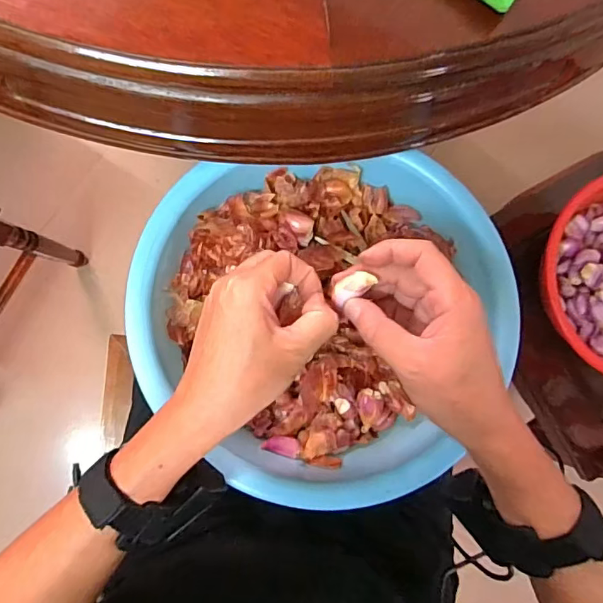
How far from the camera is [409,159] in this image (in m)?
0.49

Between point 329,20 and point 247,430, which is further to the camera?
point 247,430

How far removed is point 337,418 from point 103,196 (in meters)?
0.82

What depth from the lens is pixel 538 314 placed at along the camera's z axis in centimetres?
72.5

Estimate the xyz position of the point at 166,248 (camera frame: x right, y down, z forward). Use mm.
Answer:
(-126, -50, 462)

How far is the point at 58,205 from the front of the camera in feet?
3.41

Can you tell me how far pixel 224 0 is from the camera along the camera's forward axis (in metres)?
0.35

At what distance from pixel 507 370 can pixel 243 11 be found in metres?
0.35

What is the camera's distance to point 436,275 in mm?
320

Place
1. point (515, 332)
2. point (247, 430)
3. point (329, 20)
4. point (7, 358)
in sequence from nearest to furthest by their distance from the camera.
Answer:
point (329, 20)
point (515, 332)
point (247, 430)
point (7, 358)

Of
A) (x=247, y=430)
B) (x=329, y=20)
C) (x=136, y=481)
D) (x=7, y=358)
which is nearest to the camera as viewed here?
(x=136, y=481)

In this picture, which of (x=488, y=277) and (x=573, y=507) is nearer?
(x=573, y=507)

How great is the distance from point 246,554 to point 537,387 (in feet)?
1.67

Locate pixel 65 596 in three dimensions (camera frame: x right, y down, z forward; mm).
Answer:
(-143, 178, 298)

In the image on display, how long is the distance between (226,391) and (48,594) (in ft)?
0.52

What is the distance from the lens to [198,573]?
1.304 feet

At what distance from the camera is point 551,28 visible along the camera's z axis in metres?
0.38

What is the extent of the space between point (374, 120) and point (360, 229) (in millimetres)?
118

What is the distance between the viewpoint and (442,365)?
12.33 inches

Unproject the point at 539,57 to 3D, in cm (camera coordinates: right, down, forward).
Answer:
(19.4, -19.9, 41.0)

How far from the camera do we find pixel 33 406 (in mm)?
1058

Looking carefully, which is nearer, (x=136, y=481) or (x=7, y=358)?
(x=136, y=481)

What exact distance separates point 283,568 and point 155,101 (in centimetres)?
40.6
